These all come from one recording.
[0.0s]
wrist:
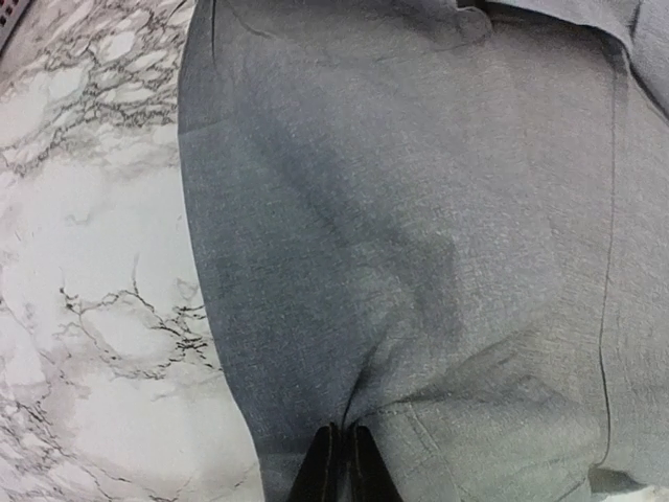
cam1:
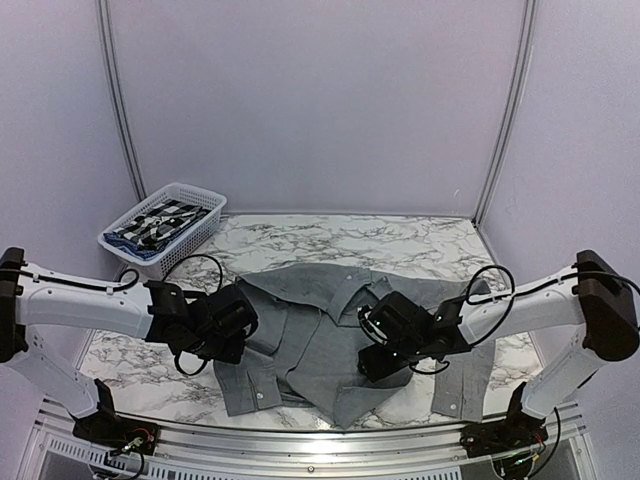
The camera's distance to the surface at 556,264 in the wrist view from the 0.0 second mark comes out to 5.4 inches.
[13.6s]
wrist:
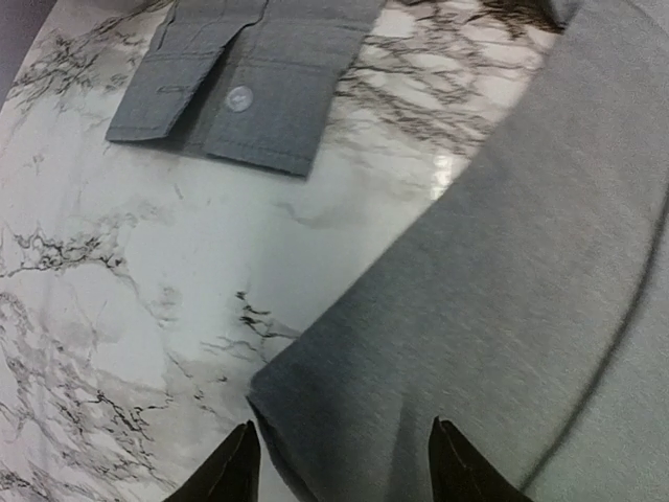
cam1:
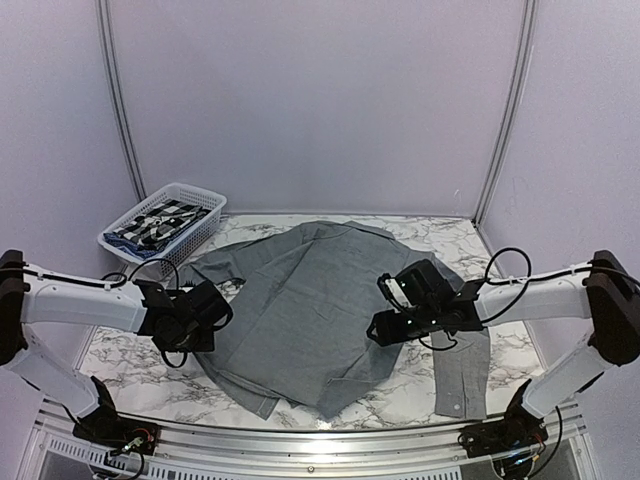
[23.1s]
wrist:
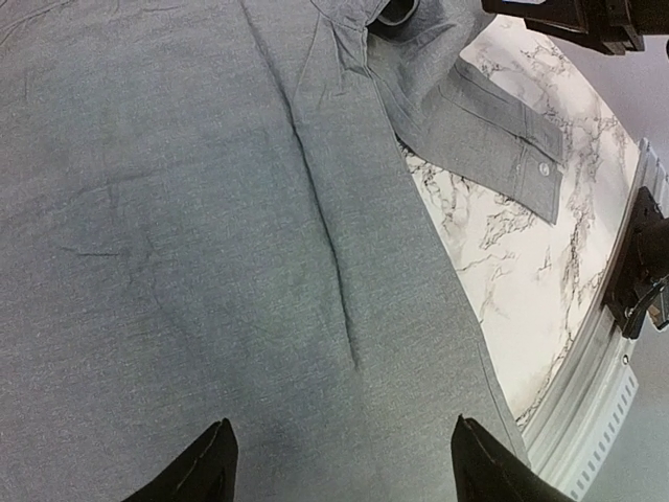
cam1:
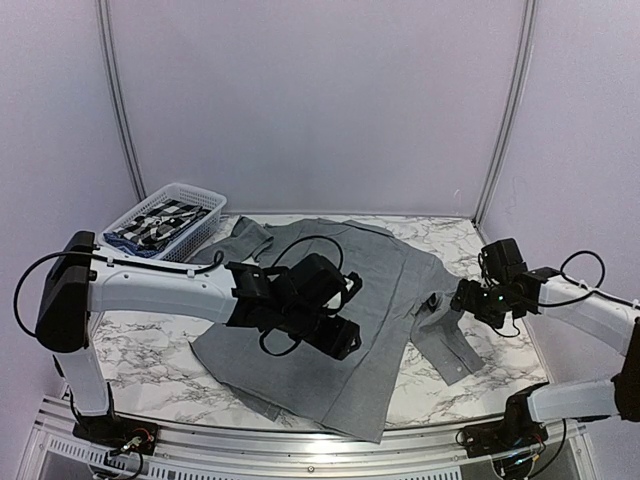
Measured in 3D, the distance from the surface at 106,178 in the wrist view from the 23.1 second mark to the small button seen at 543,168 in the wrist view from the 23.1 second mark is 13.3 inches.
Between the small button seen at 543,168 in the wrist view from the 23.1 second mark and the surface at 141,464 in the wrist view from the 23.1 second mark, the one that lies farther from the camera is the small button seen at 543,168 in the wrist view from the 23.1 second mark.
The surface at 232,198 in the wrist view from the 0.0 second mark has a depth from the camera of 5.7 inches.
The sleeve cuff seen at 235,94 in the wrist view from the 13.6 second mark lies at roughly 5.8 inches from the camera.
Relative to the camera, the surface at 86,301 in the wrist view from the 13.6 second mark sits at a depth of 5.6 inches.
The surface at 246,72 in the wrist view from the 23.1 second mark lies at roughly 8.5 inches from the camera.
